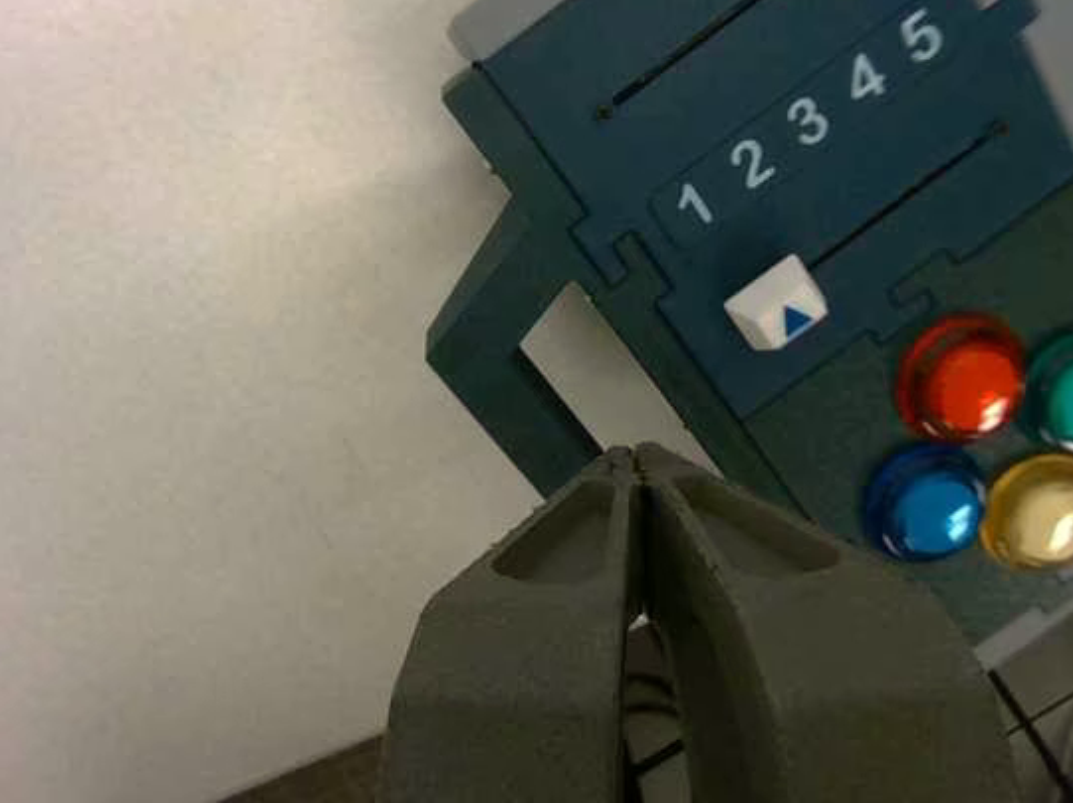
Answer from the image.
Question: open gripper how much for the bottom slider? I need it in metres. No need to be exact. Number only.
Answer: 0.02

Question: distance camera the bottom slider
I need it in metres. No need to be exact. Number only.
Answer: 0.18

